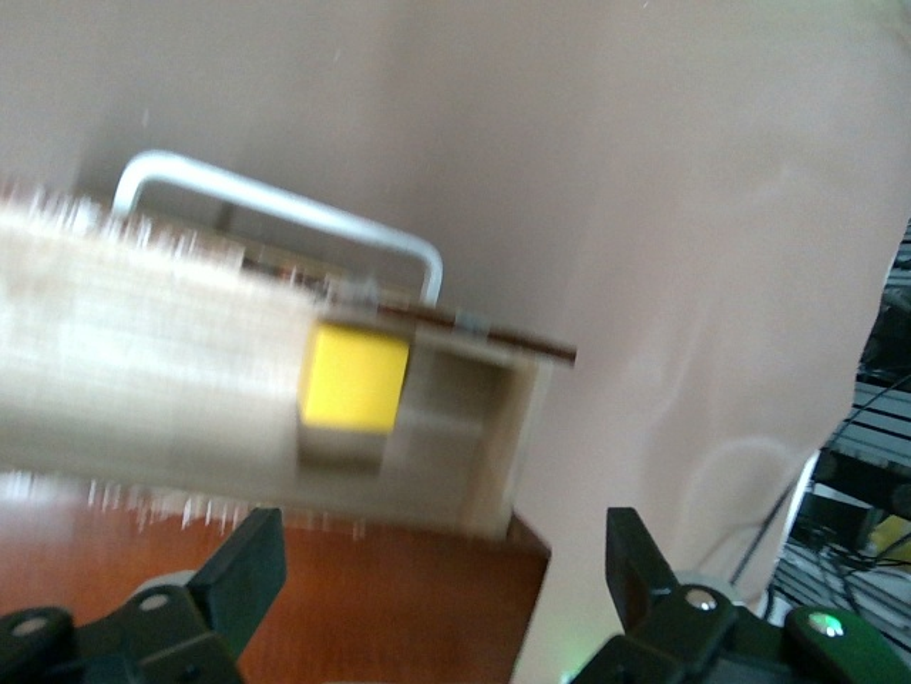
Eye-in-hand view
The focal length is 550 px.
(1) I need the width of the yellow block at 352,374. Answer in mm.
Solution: approximately 53 millimeters
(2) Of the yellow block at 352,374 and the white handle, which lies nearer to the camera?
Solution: the yellow block
